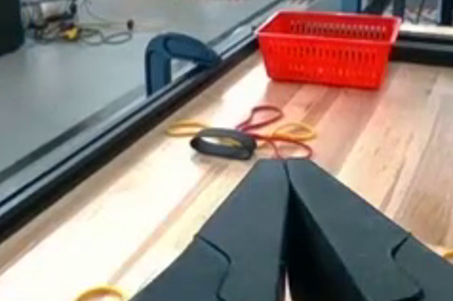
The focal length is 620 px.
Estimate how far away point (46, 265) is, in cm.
38.9
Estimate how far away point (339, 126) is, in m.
0.579
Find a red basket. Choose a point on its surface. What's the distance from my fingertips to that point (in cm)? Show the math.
Where the fingertips would meet: pixel (289, 189), depth ≈ 11.0 cm
Red basket: pixel (328, 48), depth ≈ 65.9 cm
Ahead = object depth - fingertip depth = 65.9 - 11.0 = 54.9 cm
Right of the fingertips ≈ 9.2 cm
Down from the fingertips ≈ -5.4 cm
Straight-line distance = sqrt(ahead^2 + right^2 + down^2) = sqrt(54.9^2 + 9.2^2 + (-5.4)^2) = 55.9 cm
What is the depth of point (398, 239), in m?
0.074
